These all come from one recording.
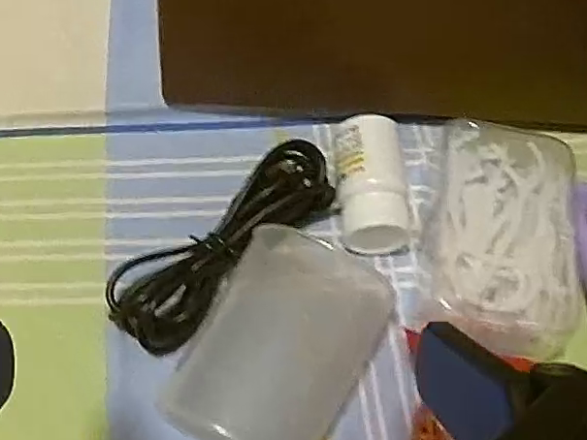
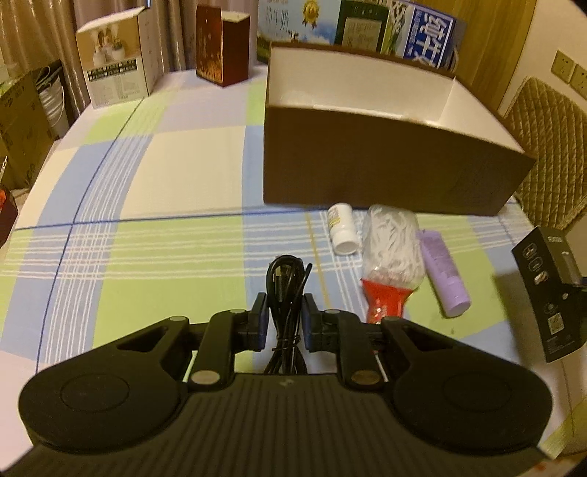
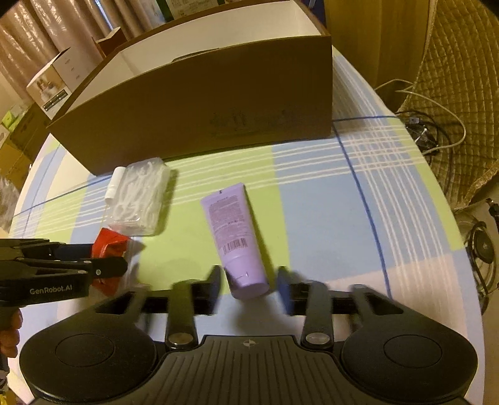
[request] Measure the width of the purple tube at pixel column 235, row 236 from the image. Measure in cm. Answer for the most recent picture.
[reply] 2.9
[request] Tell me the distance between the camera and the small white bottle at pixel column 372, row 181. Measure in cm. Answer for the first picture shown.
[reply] 25.8
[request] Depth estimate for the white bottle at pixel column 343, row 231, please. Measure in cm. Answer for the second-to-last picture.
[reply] 25.9
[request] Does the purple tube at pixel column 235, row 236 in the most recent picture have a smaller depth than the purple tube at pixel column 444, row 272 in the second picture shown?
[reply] Yes.
